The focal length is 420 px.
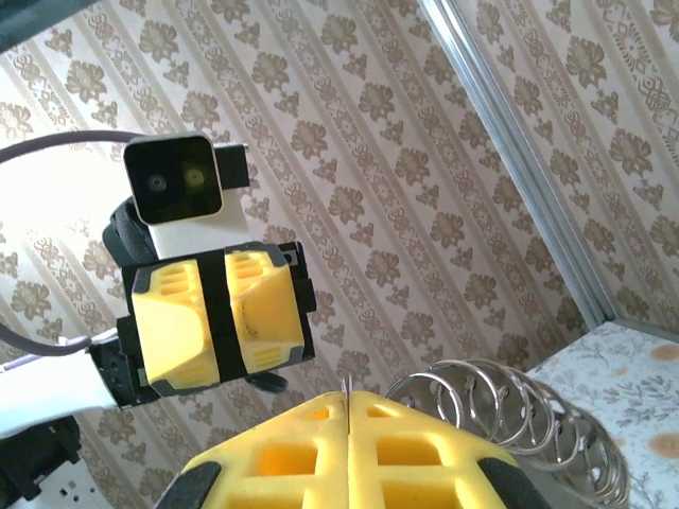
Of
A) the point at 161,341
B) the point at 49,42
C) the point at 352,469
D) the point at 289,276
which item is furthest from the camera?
the point at 49,42

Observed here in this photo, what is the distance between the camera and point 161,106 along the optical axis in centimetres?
71.8

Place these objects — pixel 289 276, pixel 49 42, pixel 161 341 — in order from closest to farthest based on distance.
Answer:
pixel 161 341
pixel 289 276
pixel 49 42

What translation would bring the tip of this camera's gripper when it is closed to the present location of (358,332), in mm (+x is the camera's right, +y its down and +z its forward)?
(28, 111, 685)

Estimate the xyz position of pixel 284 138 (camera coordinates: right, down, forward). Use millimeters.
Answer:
(-104, -208, 745)

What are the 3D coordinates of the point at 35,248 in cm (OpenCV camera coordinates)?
(-53.6, -1.0, 71.5)

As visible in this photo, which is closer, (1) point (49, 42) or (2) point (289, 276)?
(2) point (289, 276)

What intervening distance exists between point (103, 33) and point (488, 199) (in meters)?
0.74

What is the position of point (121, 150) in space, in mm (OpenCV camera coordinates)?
(-386, -182, 717)

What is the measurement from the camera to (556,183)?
739 mm

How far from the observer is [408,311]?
2.575 ft

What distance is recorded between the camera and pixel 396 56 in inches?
29.62

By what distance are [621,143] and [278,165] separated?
531 mm

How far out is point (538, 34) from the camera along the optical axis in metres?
0.59

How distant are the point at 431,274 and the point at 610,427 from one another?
14.27 inches

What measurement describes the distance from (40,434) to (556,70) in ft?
2.56

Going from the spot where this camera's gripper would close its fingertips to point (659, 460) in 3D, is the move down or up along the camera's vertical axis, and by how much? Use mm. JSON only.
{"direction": "down", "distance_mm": 198}

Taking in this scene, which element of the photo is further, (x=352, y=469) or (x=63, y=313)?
(x=63, y=313)

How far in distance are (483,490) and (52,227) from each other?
847 millimetres

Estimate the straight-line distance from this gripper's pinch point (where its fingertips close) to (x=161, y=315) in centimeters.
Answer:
8.6

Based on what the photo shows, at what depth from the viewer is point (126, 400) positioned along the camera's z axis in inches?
12.11

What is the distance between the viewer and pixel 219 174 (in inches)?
8.48

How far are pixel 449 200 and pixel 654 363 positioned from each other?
1.332ft

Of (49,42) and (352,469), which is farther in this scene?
(49,42)

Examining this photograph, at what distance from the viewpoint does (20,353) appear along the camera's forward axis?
72.1 cm

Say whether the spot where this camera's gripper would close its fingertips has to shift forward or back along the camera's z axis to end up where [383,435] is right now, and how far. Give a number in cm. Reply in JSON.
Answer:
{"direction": "back", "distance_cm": 2.3}

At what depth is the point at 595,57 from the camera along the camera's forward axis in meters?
0.52
